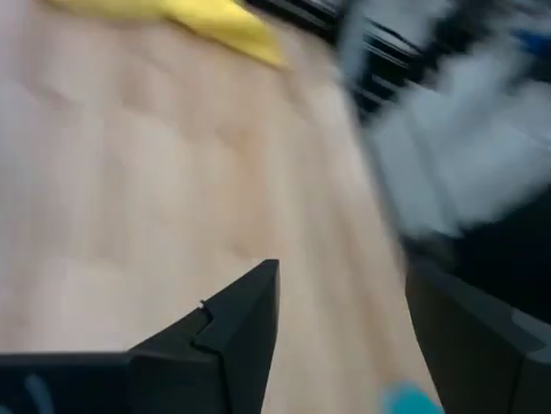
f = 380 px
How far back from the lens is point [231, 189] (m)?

Point [231, 189] sits about 0.371 metres away.

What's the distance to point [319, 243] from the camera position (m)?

Roughly 0.391 metres from the viewpoint.

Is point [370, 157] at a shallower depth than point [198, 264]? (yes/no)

No

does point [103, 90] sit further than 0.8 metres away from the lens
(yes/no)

No

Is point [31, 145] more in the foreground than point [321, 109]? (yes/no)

Yes

